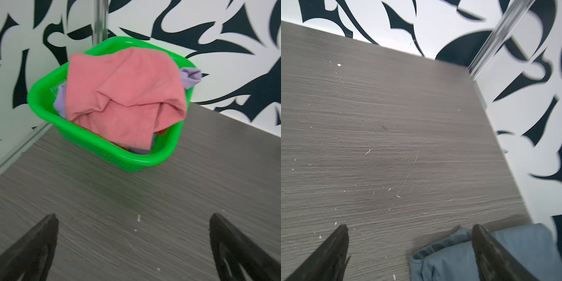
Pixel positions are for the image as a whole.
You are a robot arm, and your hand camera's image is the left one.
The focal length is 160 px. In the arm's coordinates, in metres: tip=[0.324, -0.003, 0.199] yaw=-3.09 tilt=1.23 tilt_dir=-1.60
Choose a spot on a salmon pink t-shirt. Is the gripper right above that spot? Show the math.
Salmon pink t-shirt: pixel (125, 97)
Spot straight below the gripper: (102, 265)
Error right in the picture ≈ 0.004 m
Error up in the picture ≈ 0.196 m
Picture right, in the arm's axes = (cos(yaw), sin(yaw)) = (cos(-3.09), sin(-3.09)) = (-0.999, -0.052)
Picture up, in the arm's axes = (-sin(yaw), cos(yaw)) = (0.052, -0.999)
Move = error right * picture right + error up * picture up = 0.004 * (-0.999, -0.052) + 0.196 * (0.052, -0.999) = (0.006, -0.196) m
Goal = tip + move = (0.324, -0.003) + (0.006, -0.196) = (0.330, -0.199) m
Distance to move = sqrt(0.006^2 + (-0.196)^2) = 0.196 m
Lined up (within 0.02 m)? 0.196 >= 0.02, so no
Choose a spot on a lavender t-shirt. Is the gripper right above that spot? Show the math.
Lavender t-shirt: pixel (190, 76)
Spot straight below the gripper: (102, 265)
Error right in the picture ≈ 0.157 m
Error up in the picture ≈ 0.315 m
Picture right, in the arm's axes = (cos(yaw), sin(yaw)) = (cos(-3.09), sin(-3.09)) = (-0.999, -0.052)
Picture up, in the arm's axes = (-sin(yaw), cos(yaw)) = (0.052, -0.999)
Move = error right * picture right + error up * picture up = 0.157 * (-0.999, -0.052) + 0.315 * (0.052, -0.999) = (-0.140, -0.323) m
Goal = tip + move = (0.324, -0.003) + (-0.140, -0.323) = (0.184, -0.326) m
Distance to move = sqrt((-0.140)^2 + (-0.323)^2) = 0.352 m
Lined up (within 0.02 m)? 0.352 >= 0.02, so no
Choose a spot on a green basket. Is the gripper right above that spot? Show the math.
Green basket: pixel (37, 97)
Spot straight below the gripper: (102, 265)
Error right in the picture ≈ -0.142 m
Error up in the picture ≈ 0.203 m
Picture right, in the arm's axes = (cos(yaw), sin(yaw)) = (cos(-3.09), sin(-3.09)) = (-0.999, -0.052)
Picture up, in the arm's axes = (-sin(yaw), cos(yaw)) = (0.052, -0.999)
Move = error right * picture right + error up * picture up = -0.142 * (-0.999, -0.052) + 0.203 * (0.052, -0.999) = (0.152, -0.195) m
Goal = tip + move = (0.324, -0.003) + (0.152, -0.195) = (0.476, -0.198) m
Distance to move = sqrt(0.152^2 + (-0.195)^2) = 0.247 m
Lined up (within 0.02 m)? 0.247 >= 0.02, so no
